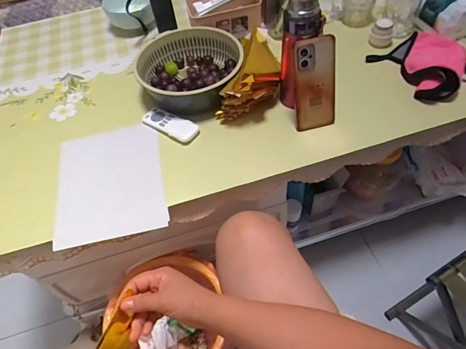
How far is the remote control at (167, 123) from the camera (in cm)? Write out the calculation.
Opposite edges: (147, 112), (195, 137)
Actual size parallel to the image plane ≈ 10.8 cm
Apparent size = sqrt((195 - 147)^2 + (137 - 112)^2) = 54 px
Focal length ≈ 340 px
Distance = focal length * actual size / apparent size = 340 * 10.8 / 54 = 68.0 cm
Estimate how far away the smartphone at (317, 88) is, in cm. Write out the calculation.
Opposite edges: (315, 37), (314, 128)
Actual size parallel to the image plane ≈ 16.2 cm
Apparent size = sqrt((315 - 314)^2 + (128 - 37)^2) = 91 px
Distance = focal length * actual size / apparent size = 340 * 16.2 / 91 = 60.5 cm
